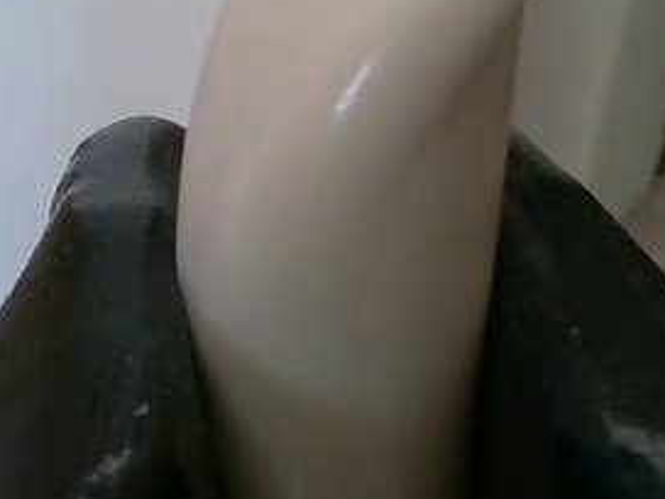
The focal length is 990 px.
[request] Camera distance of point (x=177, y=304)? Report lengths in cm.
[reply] Approximately 6.5cm.
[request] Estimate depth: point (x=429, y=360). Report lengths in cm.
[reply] I'd estimate 6.3cm.
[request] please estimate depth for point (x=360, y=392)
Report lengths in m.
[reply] About 0.062m.
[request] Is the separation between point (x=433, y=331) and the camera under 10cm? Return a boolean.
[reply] true
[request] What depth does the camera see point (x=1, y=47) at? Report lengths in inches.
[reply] 29.2in or so.
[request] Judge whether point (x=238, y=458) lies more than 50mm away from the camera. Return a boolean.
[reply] true
